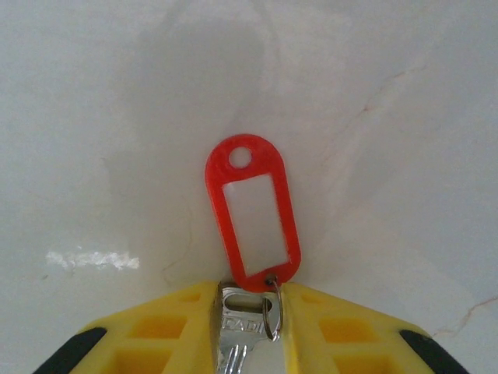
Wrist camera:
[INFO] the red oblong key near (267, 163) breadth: 2.2 cm
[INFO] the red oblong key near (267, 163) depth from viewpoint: 8.4 cm
